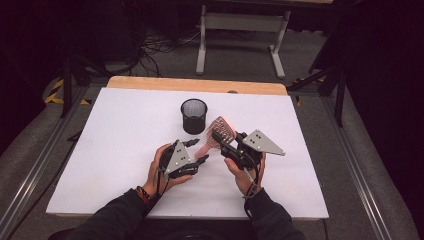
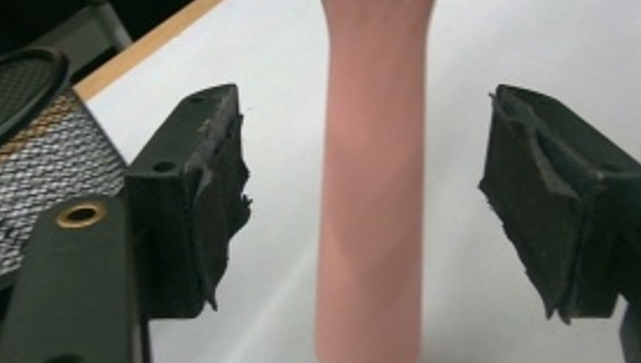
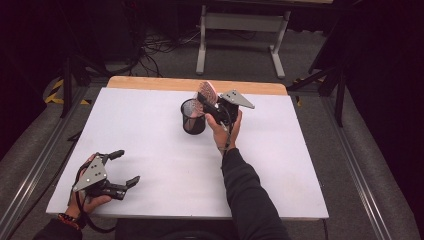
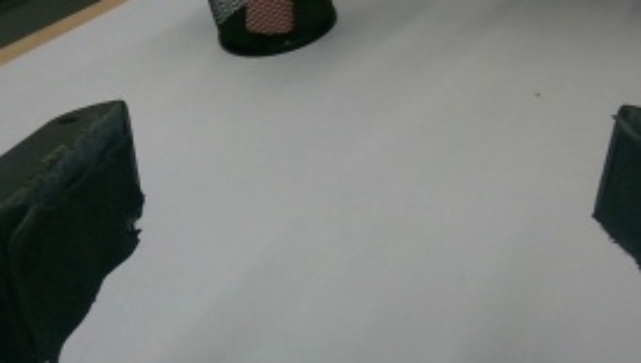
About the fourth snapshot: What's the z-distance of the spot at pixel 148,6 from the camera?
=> roughly 43.5 cm
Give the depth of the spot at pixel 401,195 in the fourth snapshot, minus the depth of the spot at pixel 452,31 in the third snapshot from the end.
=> -9.8 cm
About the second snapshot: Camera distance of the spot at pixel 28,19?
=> roughly 158.9 cm
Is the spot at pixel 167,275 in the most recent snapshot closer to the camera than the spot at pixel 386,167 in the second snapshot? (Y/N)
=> N
